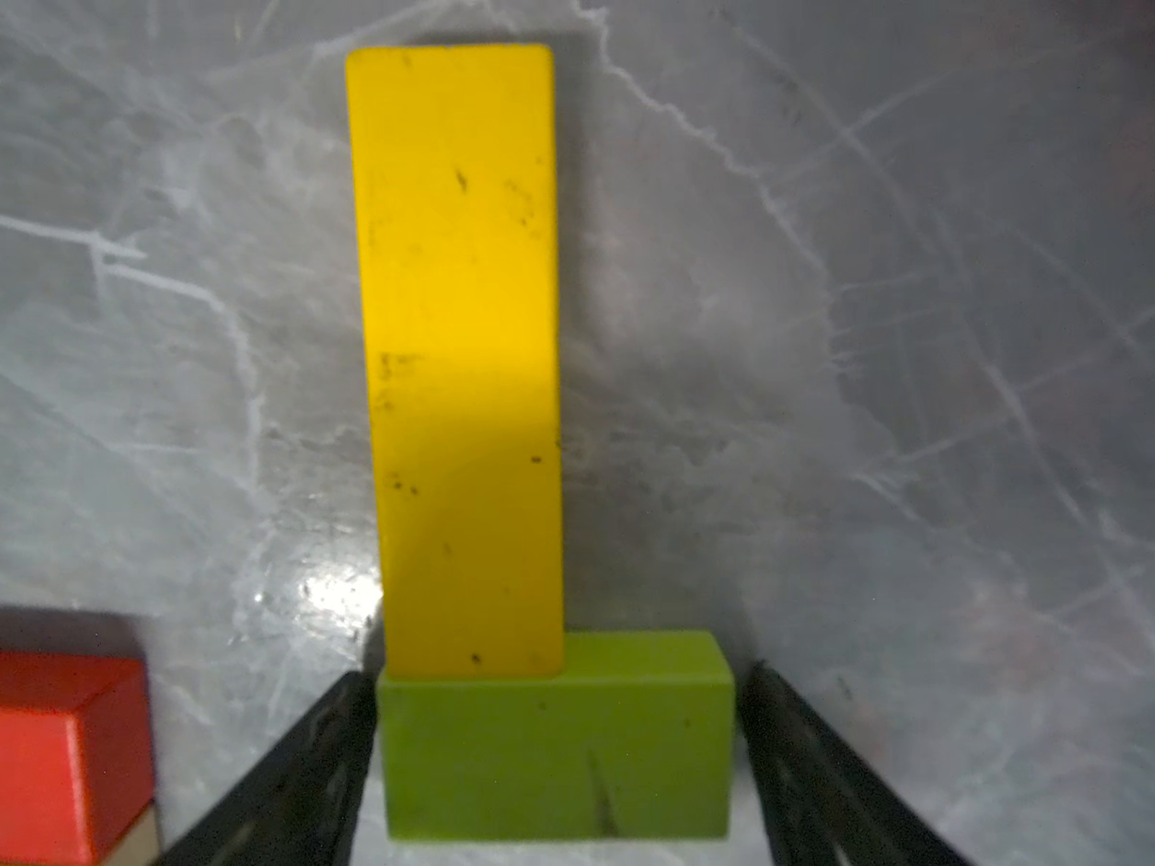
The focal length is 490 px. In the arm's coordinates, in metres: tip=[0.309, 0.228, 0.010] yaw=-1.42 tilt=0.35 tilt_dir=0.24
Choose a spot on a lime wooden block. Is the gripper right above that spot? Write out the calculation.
Lime wooden block: pixel (557, 750)
Spot straight below the gripper: (539, 701)
Offset right in the image: about 0.003 m
Offset up in the image: about 0.000 m
Image right, in the arm's axes = (cos(yaw), sin(yaw)) = (cos(-1.42), sin(-1.42)) = (0.150, -0.989)
Image up, in the arm's axes = (-sin(yaw), cos(yaw)) = (0.989, 0.150)
Move = offset right * image right + offset up * image up = 0.003 * (0.150, -0.989) + 0.000 * (0.989, 0.150) = (0.000, -0.003) m
Goal = tip + move = (0.309, 0.228) + (0.000, -0.003) = (0.309, 0.225) m
Distance to move = sqrt(0.000^2 + (-0.003)^2) = 0.003 m
Lined up (within 0.02 m)? 0.003 < 0.02, so yes
